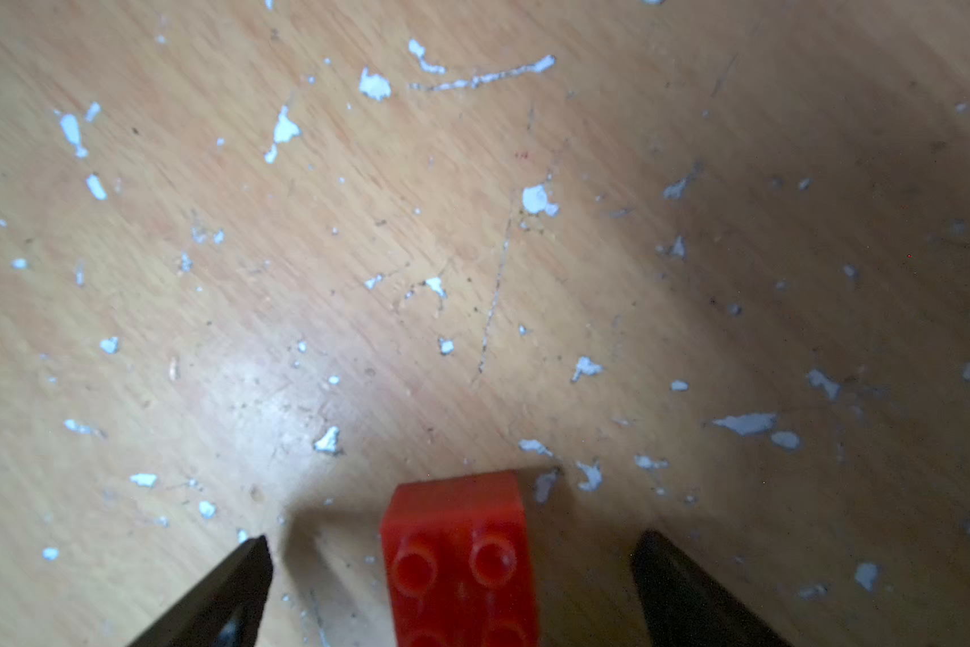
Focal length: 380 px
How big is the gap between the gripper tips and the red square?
0.6 in
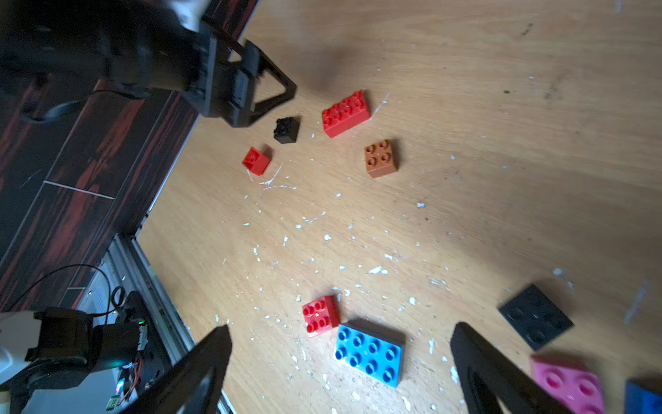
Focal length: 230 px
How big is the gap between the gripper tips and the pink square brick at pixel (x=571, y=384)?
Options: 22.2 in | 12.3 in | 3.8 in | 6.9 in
6.9 in
